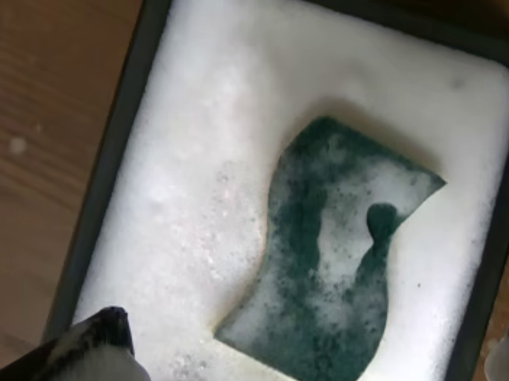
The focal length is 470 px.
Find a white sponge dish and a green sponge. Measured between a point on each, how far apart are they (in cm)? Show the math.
White sponge dish: pixel (121, 145), depth ≈ 21.4 cm
Green sponge: pixel (324, 255), depth ≈ 21.4 cm
Offset across the image ≈ 10.5 cm
Depth offset = 21.4 - 21.4 = 0.0 cm
Total distance = √(offset across the image² + depth offset²) = √(10.5² + 0.0²) = 10.5 cm
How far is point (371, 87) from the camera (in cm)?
22.7
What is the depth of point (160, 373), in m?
0.222
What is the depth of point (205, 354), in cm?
22.2
